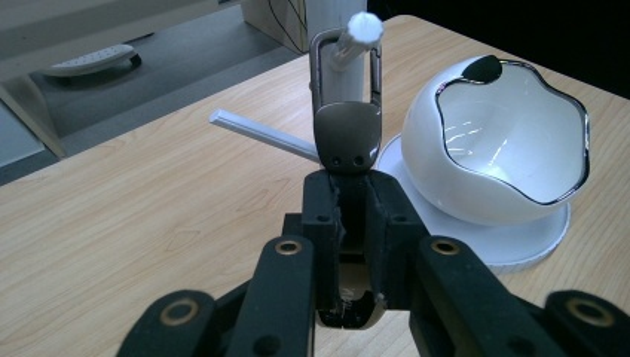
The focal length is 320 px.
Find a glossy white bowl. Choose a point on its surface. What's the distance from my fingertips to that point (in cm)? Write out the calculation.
Where the fingertips would meet: pixel (342, 200), depth ≈ 11.4 cm
Glossy white bowl: pixel (505, 142), depth ≈ 28.4 cm
Forward = object depth - fingertip depth = 28.4 - 11.4 = 17.0 cm
Right of the fingertips ≈ 15.9 cm
Down from the fingertips ≈ -4.0 cm
Total distance = √(forward² + right² + down²) = √(17.0² + 15.9² + (-4.0)²) = 23.6 cm
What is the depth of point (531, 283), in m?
0.245
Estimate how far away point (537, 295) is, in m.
0.239
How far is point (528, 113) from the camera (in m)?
0.267
